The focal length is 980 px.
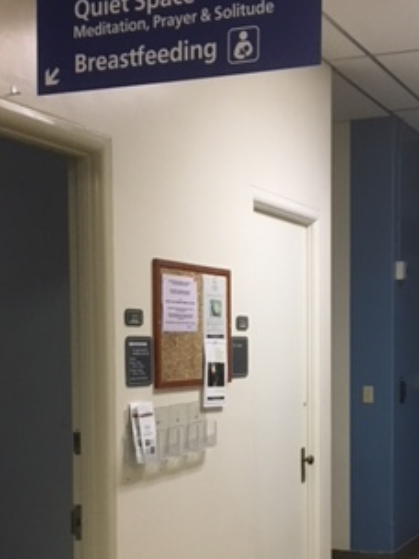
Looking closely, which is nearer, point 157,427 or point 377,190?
point 157,427

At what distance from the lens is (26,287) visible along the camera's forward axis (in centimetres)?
473

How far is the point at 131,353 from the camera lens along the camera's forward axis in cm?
353

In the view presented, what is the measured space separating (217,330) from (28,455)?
1.25m

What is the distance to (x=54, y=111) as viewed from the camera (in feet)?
10.7

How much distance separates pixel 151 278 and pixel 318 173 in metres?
1.71

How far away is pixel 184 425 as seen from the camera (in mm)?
3793

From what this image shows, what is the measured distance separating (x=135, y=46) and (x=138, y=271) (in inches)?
35.4

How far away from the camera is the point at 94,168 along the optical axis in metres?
3.45

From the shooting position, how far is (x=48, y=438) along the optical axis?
15.1 feet

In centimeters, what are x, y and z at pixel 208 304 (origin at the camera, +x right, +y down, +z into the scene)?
(0, 10, 401)

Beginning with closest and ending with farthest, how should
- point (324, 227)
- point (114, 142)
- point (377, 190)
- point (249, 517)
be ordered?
point (114, 142) < point (249, 517) < point (324, 227) < point (377, 190)

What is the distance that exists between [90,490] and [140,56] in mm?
1454

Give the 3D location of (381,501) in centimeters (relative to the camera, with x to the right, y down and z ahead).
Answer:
(110, 142, 612)

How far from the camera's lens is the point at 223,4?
2841 mm

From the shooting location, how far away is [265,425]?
461 cm

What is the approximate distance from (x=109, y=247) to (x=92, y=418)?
1.94ft

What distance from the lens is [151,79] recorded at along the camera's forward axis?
2.93 metres

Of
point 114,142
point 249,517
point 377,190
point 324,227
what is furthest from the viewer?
point 377,190

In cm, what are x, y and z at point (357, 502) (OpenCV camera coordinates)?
(96, 145, 621)

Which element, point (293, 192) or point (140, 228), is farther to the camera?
point (293, 192)

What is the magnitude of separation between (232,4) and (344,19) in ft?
5.49

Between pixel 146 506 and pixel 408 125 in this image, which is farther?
pixel 408 125
